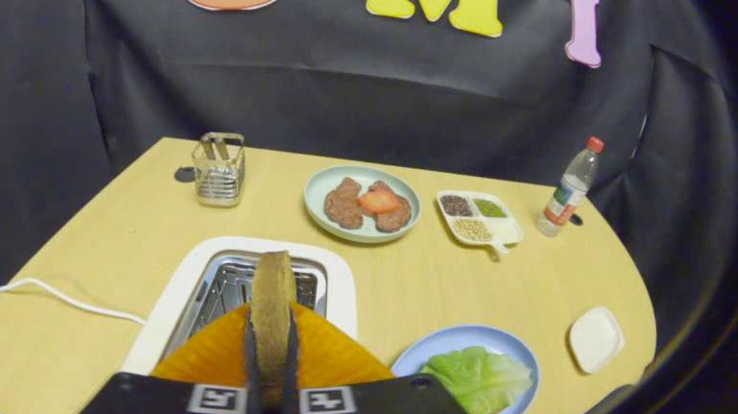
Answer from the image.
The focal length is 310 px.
How much distance separates the camera from the light blue plate at 442,342? Answer in a sentence.
Answer: Seen from the camera, the light blue plate at 442,342 lies at a depth of 12.7 in.
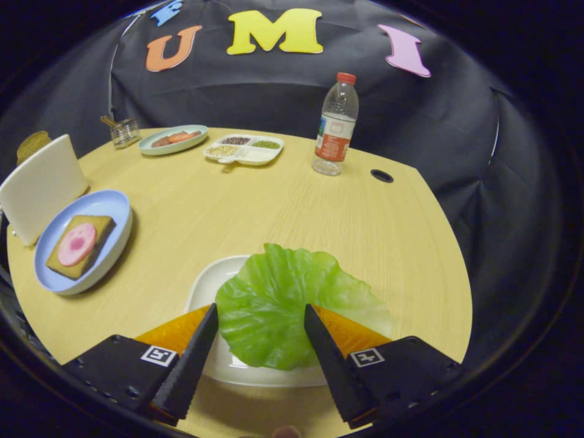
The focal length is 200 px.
How much distance separates the camera from the divided white dish at 245,150? Answer in a sentence.
Answer: Seen from the camera, the divided white dish at 245,150 lies at a depth of 15.8 in.
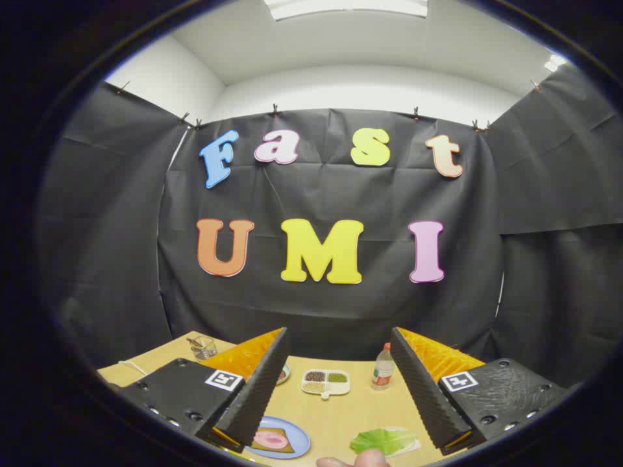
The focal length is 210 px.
How much distance separates the camera from pixel 387,357? Answer in a sentence.
Answer: Seen from the camera, pixel 387,357 lies at a depth of 18.4 in.
